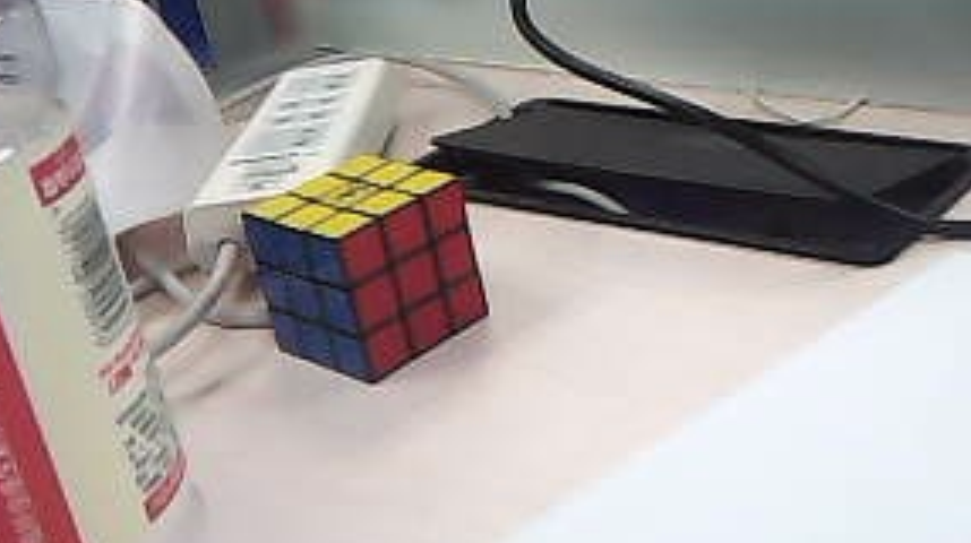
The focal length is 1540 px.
quick one: in the image, would the white power strip go down or up to get to the colour cube @ (364, 252)? down
With an aperture of 2 in, is the gripper too narrow for the colour cube @ (364, 252)? yep
